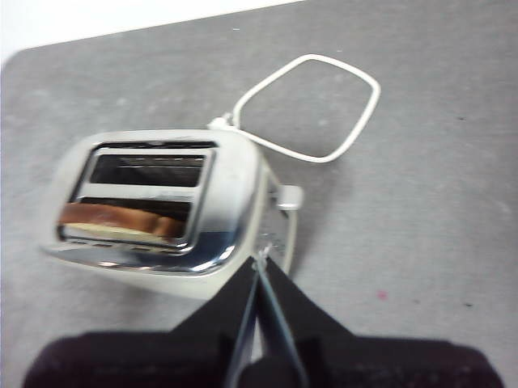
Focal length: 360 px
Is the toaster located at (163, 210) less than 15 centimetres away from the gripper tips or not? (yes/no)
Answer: No
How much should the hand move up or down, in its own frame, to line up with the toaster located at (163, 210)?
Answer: 7.6 centimetres down
